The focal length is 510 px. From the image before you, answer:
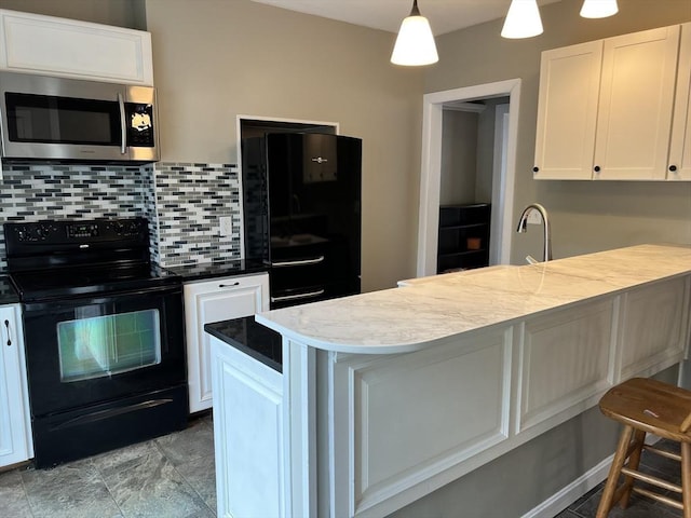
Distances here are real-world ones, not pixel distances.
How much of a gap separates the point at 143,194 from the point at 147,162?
0.32 m

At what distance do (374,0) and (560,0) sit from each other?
118 cm

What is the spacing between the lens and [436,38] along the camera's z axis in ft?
13.4

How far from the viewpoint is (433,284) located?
1.84 meters

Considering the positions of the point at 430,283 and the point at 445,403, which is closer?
the point at 445,403

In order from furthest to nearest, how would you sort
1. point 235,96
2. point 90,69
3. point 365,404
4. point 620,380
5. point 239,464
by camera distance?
point 235,96, point 90,69, point 620,380, point 239,464, point 365,404

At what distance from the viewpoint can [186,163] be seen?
125 inches

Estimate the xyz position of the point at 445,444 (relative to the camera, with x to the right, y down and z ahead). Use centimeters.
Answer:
(30, 55, 152)

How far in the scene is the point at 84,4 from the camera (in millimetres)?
2932

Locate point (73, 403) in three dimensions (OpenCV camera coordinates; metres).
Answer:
(-1.35, 0.72, 2.56)

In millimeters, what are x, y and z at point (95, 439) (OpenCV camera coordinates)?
(-1286, 930, 2639)

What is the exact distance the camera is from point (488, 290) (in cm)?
175

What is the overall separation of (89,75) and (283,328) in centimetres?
218

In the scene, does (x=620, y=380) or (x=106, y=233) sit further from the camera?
(x=106, y=233)

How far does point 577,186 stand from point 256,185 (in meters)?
2.07

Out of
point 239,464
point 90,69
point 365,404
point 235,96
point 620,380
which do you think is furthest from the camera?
point 235,96

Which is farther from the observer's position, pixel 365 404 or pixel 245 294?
pixel 245 294

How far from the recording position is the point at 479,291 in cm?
173

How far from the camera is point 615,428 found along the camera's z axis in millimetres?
2457

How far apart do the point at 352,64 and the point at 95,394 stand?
2.82 meters

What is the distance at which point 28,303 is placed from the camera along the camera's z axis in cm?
239

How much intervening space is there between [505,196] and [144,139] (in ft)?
8.13

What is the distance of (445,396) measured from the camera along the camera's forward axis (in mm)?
1488
